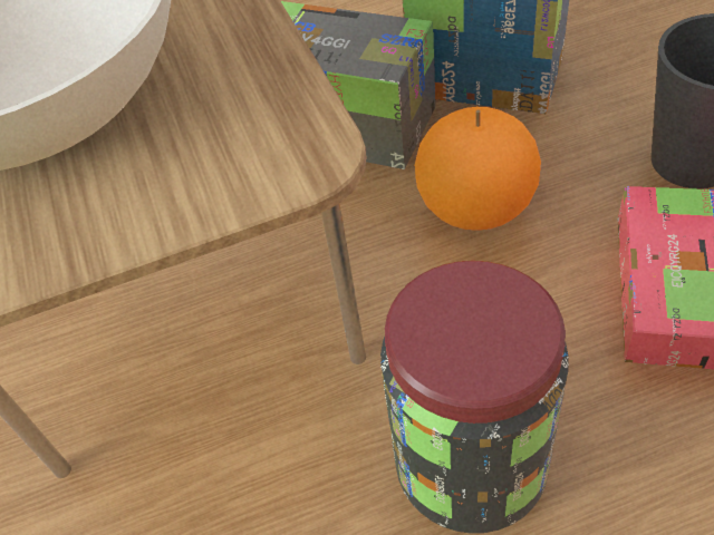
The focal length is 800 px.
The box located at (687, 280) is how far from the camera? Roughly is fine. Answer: 417 mm
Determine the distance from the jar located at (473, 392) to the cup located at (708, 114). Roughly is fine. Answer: 252 mm
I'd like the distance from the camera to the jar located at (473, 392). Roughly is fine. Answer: 285 mm
